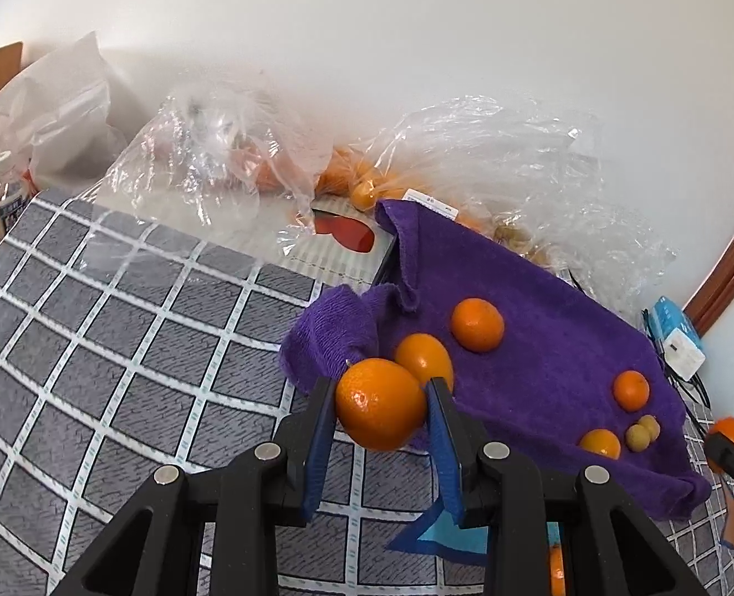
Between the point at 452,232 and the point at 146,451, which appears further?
the point at 452,232

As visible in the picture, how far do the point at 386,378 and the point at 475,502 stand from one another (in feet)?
0.170

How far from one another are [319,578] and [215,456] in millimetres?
70

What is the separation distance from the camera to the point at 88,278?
16.2 centimetres

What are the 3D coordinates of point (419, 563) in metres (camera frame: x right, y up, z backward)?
(0.023, -0.122, -0.120)

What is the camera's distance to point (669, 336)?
36.1 cm

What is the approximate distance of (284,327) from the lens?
198 millimetres

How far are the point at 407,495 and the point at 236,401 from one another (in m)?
0.096

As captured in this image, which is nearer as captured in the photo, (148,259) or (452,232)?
(148,259)

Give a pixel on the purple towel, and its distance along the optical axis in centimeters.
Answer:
[541,337], 28.2 centimeters

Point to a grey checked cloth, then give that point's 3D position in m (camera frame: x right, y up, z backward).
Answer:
[108,331], at (-0.144, -0.018, -0.150)

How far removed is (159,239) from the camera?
0.199m

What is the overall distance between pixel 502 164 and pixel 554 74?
14.9cm

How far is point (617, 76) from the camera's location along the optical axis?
28.4cm

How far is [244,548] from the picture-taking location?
0.148ft

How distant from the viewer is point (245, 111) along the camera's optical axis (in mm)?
258

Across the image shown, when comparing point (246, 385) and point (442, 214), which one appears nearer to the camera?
point (246, 385)

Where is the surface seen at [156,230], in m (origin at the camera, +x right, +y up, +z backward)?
(-0.146, 0.047, -0.201)

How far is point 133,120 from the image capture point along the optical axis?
375 millimetres
